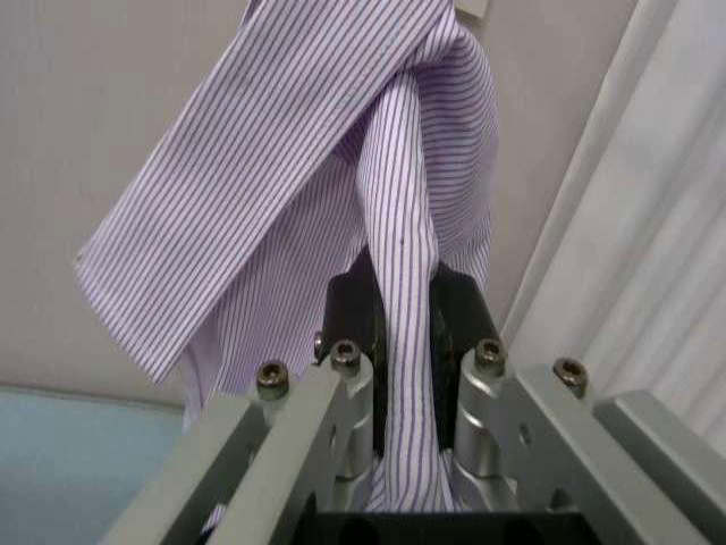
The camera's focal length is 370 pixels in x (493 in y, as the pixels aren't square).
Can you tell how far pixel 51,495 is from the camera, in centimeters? 53.5 cm.
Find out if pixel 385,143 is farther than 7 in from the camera No.
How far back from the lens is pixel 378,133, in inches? 5.1 in.
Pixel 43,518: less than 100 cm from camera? Yes.
